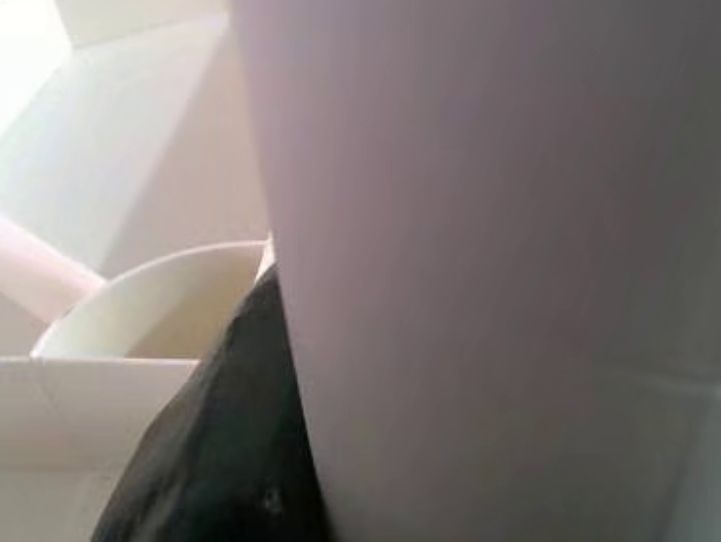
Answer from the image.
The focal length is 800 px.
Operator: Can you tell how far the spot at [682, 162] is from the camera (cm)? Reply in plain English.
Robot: The estimated depth of the spot at [682, 162] from the camera is 4.6 centimeters.
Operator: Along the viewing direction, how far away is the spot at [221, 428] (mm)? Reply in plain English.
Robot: The spot at [221, 428] lies at roughly 64 millimeters from the camera.
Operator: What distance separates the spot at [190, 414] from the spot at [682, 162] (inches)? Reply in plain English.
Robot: The spot at [682, 162] lies at a distance from the spot at [190, 414] of about 1.7 inches.
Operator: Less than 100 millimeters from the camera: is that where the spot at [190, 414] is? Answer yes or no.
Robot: Yes.
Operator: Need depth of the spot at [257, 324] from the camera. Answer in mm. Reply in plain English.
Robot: Measured from the camera, the spot at [257, 324] is 71 millimeters away.
